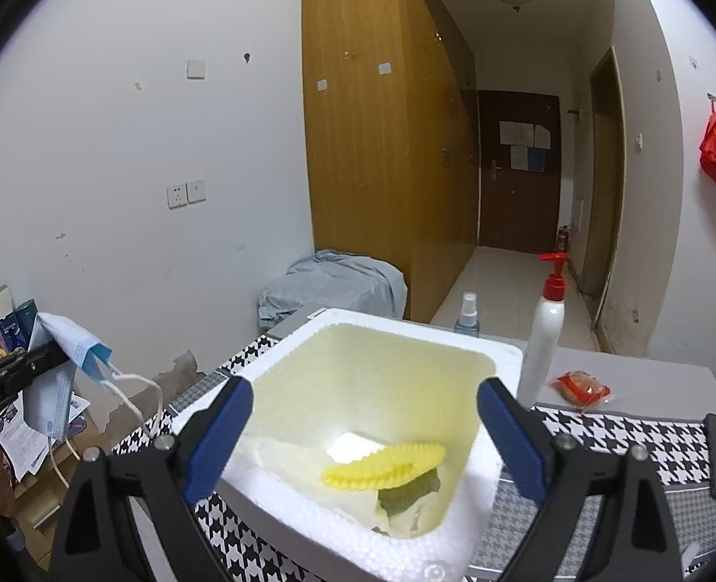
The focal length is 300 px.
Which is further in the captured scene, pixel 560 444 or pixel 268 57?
pixel 268 57

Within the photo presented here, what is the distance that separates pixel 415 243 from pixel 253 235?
80.0cm

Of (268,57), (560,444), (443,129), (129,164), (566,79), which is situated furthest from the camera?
(566,79)

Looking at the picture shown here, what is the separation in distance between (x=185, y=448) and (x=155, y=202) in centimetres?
110.5

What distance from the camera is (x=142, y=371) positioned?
891mm

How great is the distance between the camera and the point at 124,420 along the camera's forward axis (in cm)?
77.0

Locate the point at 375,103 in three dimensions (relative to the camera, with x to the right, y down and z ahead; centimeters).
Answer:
(7.6, -89.4, 121.7)

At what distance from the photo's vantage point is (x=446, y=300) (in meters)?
2.30

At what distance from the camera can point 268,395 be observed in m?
0.20

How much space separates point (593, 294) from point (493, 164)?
6.467 ft

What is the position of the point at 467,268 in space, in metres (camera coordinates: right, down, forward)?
(1.135, -0.234, 2.938)

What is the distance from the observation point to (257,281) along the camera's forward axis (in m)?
1.38

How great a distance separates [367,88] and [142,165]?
1.05 metres

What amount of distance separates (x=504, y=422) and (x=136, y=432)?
456mm

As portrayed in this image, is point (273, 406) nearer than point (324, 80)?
Yes

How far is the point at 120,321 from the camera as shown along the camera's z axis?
80.3 centimetres

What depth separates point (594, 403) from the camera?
282 millimetres

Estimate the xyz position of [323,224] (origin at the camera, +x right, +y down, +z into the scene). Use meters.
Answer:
(-0.197, -0.374, 1.641)

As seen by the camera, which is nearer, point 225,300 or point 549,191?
point 225,300

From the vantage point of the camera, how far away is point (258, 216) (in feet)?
4.30

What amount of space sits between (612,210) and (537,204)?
52.98 inches

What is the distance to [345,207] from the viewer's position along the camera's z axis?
152.4 centimetres

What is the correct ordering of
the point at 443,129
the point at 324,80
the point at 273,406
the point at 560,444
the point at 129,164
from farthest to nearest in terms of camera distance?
the point at 443,129, the point at 324,80, the point at 129,164, the point at 273,406, the point at 560,444
